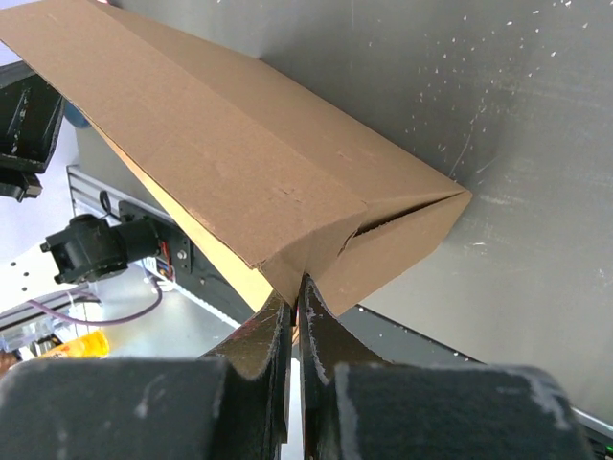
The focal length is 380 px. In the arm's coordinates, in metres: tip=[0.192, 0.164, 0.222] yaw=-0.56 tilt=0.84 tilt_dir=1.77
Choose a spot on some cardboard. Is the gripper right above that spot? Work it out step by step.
Cardboard: at (282, 187)
Going straight down, the gripper lands at: (329, 266)
Gap right in the picture ≈ -0.008 m
Gap up in the picture ≈ 0.037 m
Picture right, in the arm's axes = (cos(yaw), sin(yaw)) = (cos(-0.56), sin(-0.56)) = (0.847, -0.531)
Picture up, in the arm's axes = (-sin(yaw), cos(yaw)) = (0.531, 0.847)
Move = gap right × picture right + gap up × picture up = -0.008 × (0.847, -0.531) + 0.037 × (0.531, 0.847) = (0.013, 0.036) m
New position = tip + move = (0.192, 0.164) + (0.013, 0.036) = (0.205, 0.200) m
Length of the move = √(0.013² + 0.036²) = 0.038 m
Lined up (within 0.02 m)? 0.038 ≥ 0.02, so no
